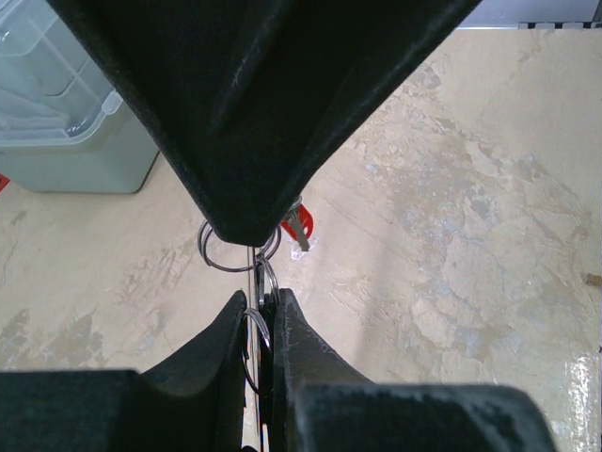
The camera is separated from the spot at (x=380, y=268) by 365 millimeters.
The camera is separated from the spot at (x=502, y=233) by 359 millimeters.
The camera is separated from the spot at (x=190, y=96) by 71 millimeters.
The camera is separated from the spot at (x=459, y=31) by 524 millimeters.
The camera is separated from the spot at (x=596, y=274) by 323 millimeters.
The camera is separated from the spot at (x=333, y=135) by 76 millimeters.
